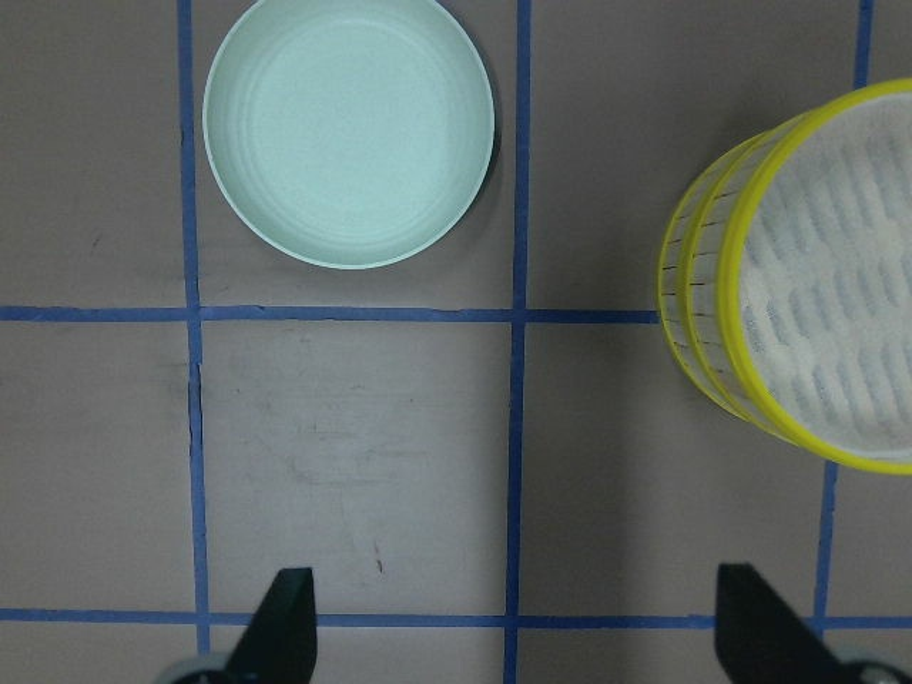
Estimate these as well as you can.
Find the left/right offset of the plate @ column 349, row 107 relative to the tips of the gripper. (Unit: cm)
Left by 9.2cm
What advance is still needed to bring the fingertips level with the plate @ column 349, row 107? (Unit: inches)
13.2in
